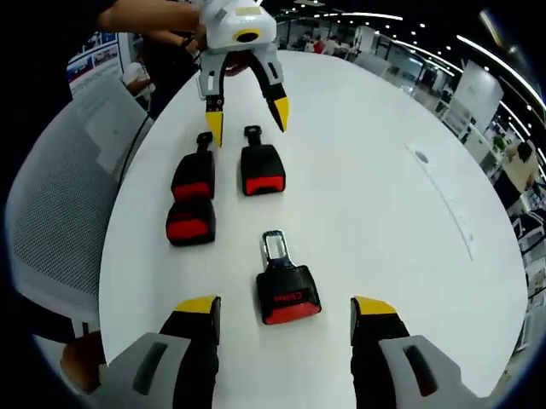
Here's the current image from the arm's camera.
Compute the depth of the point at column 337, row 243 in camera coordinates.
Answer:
Around 0.196 m.
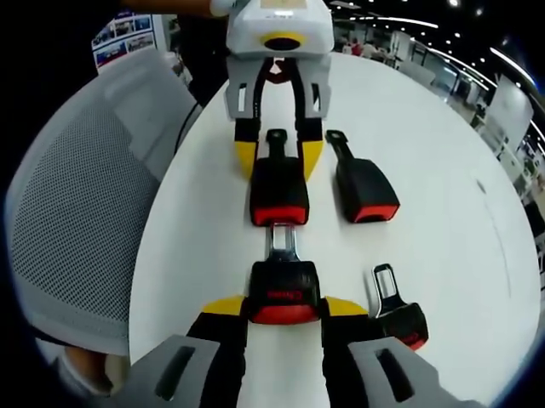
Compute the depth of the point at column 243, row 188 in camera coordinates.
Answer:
Around 0.197 m.
